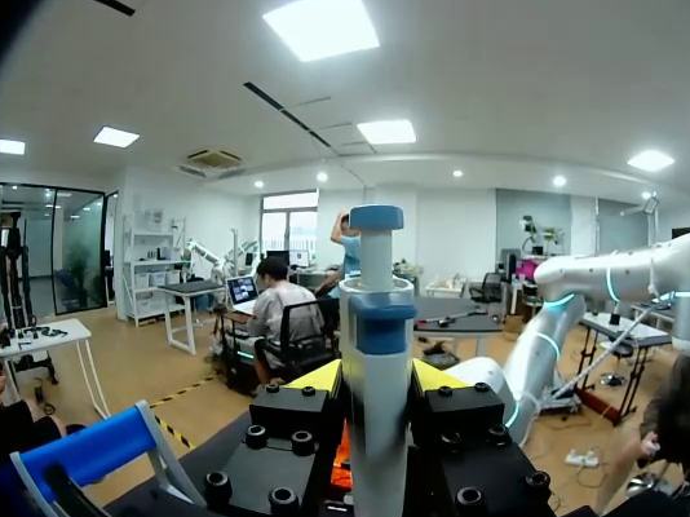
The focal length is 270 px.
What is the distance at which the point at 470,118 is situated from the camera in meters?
2.353

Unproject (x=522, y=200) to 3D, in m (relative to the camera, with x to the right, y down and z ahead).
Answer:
(3.475, -1.159, 4.515)

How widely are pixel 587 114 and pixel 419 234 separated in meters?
3.795

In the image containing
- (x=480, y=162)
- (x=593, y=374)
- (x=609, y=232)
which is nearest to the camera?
(x=593, y=374)

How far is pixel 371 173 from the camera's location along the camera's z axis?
4519mm

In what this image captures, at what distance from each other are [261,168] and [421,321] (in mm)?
3741

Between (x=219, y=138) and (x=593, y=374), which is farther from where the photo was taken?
(x=219, y=138)

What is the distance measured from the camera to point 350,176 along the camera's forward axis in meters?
4.744

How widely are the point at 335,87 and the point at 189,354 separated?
3.189 m

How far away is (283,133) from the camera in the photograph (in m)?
3.052

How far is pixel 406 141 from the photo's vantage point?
124.50 inches

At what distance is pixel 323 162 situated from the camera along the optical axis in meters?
3.976

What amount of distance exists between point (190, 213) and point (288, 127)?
9.975ft

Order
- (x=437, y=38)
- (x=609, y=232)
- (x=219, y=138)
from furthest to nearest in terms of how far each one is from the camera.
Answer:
(x=609, y=232) > (x=219, y=138) > (x=437, y=38)

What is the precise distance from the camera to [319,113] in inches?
99.64

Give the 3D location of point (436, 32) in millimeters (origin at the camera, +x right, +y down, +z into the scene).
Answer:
(529, -1450, 1236)

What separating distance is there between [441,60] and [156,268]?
4967 millimetres

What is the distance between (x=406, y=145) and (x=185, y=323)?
14.089 ft

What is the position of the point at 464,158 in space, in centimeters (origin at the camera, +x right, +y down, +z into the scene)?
(161.7, -139.4, 334.3)

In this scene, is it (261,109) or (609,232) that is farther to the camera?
(609,232)

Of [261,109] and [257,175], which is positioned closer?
[261,109]

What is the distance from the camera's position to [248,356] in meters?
2.519

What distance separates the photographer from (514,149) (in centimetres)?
287.8
